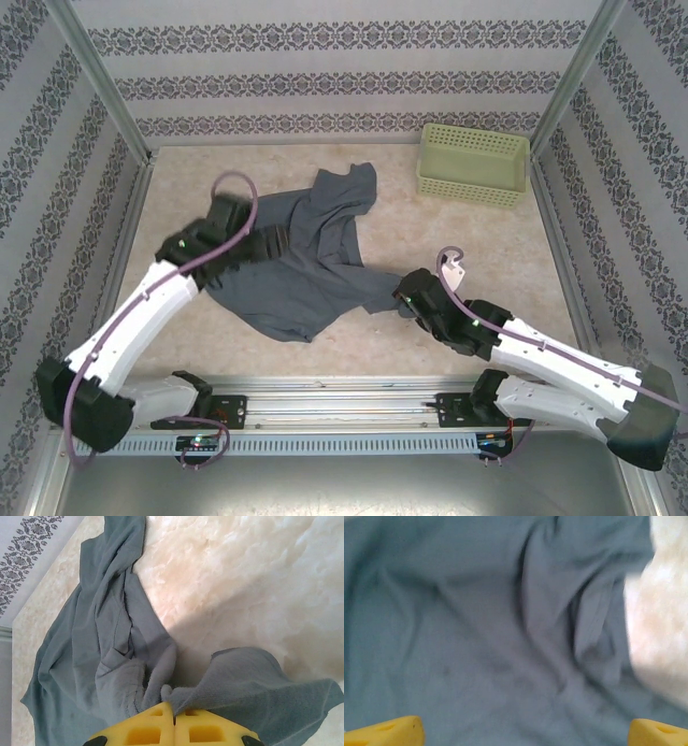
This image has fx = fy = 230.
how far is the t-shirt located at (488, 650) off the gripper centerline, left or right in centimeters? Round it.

5 cm left

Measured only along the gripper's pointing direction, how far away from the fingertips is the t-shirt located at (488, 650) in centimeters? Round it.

20 cm

